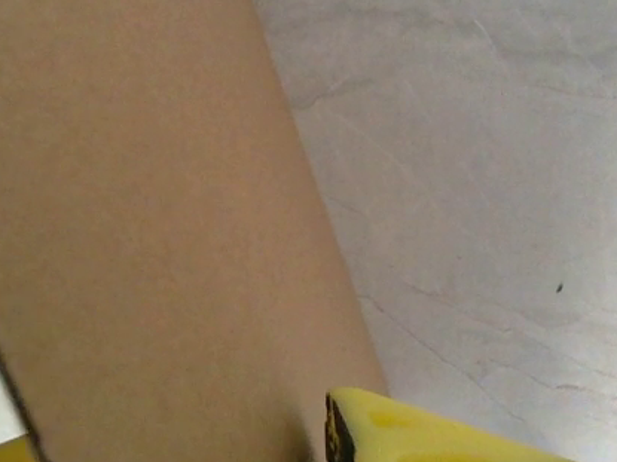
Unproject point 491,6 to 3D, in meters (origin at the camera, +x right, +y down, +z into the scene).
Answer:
(0.069, -0.086, 0.226)

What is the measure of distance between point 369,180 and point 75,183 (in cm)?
20.4

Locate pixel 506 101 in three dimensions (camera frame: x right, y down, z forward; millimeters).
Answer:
(77, -51, 237)

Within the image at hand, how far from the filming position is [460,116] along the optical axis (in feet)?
0.79

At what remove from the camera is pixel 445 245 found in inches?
10.16

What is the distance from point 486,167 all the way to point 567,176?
1.21 inches

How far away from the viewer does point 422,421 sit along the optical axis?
0.08 m

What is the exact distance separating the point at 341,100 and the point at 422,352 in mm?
120

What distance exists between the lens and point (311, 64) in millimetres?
239

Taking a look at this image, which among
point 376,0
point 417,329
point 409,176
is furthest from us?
point 417,329

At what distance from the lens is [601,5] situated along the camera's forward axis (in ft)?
0.73

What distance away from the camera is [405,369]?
0.28m

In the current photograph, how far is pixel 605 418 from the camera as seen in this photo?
0.28 m

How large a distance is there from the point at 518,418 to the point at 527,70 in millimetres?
155

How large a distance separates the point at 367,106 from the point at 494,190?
0.06 meters

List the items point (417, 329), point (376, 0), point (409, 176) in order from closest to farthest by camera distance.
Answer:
point (376, 0) → point (409, 176) → point (417, 329)

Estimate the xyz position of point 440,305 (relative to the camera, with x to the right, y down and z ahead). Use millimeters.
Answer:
(57, 32, 267)

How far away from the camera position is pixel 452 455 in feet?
0.24

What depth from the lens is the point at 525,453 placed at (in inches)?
2.90

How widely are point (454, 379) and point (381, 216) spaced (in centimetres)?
8.4

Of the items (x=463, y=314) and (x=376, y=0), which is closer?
(x=376, y=0)

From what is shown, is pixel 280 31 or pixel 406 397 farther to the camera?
pixel 406 397

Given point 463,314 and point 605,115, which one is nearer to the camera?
point 605,115
